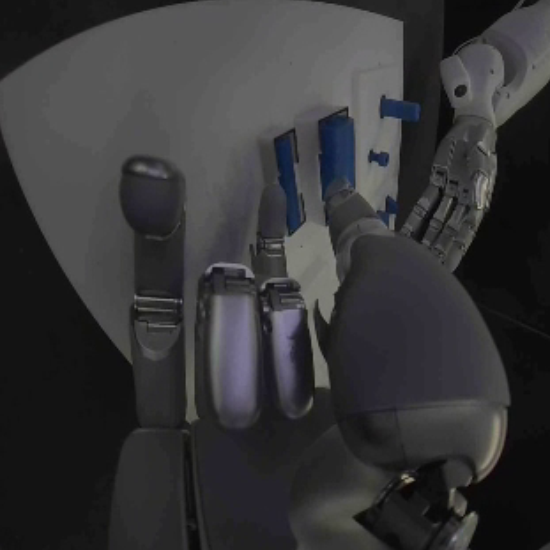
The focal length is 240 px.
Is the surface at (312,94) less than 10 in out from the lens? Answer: Yep.
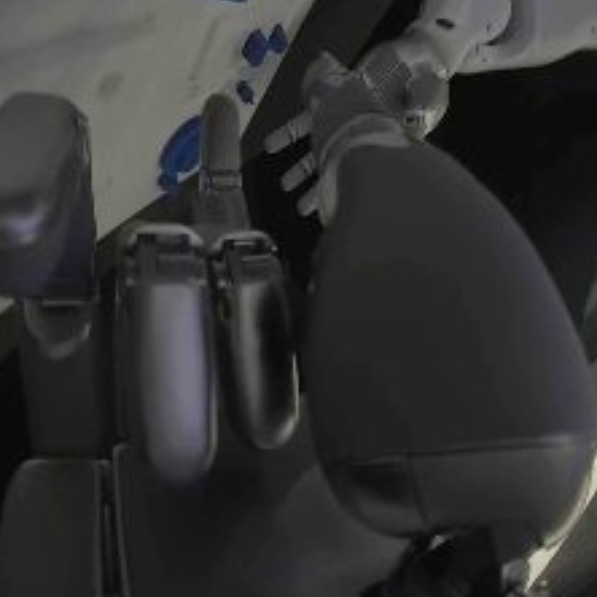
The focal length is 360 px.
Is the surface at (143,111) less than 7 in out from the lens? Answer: Nope.
